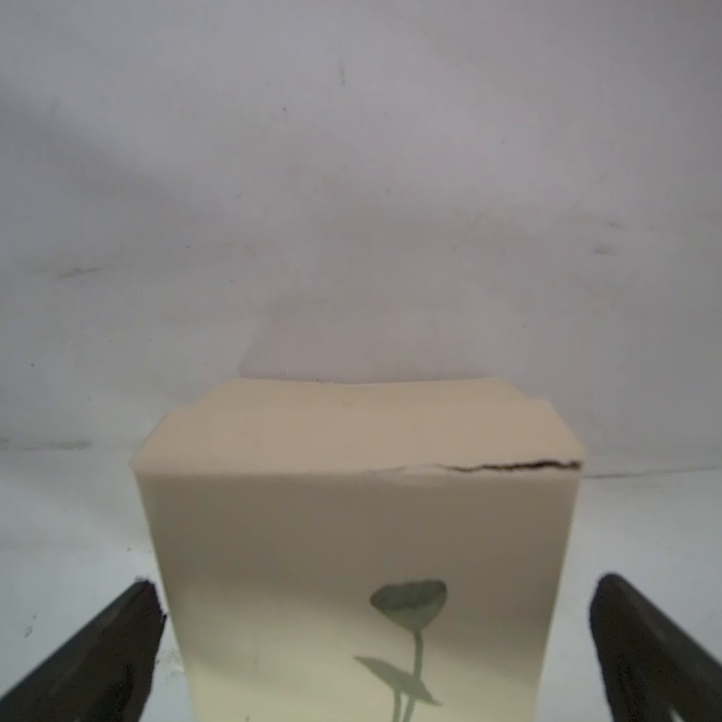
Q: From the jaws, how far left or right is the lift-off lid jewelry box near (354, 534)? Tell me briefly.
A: 0.4 centimeters to the left.
